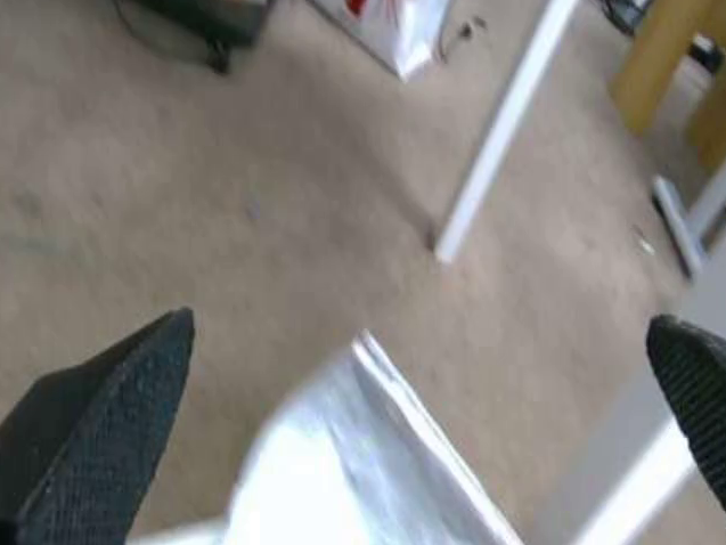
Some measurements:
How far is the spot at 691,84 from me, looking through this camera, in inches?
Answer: around 95.5 in
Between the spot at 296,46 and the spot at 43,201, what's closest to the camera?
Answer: the spot at 43,201
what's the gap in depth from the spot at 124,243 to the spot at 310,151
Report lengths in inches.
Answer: around 10.7 in
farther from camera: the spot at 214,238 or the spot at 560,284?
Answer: the spot at 560,284
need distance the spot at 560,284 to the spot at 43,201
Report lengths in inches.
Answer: around 32.4 in
